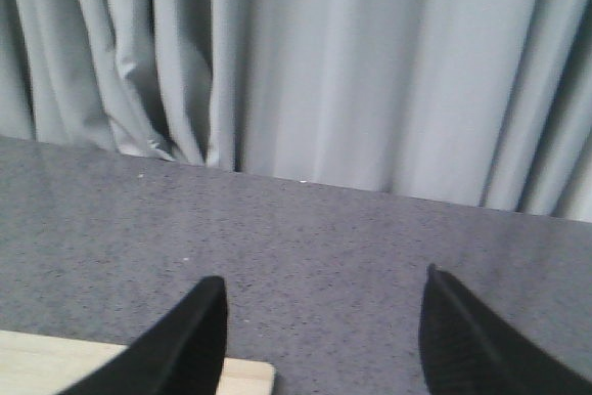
Operator: Q: lateral offset of the board seen at (39, 364) from the end effector's fingertips. Answer in cm.
Robot: 22.1 centimeters to the left
Operator: Report the depth value at the board seen at (39, 364). Answer in cm.
Robot: 38.6 centimeters
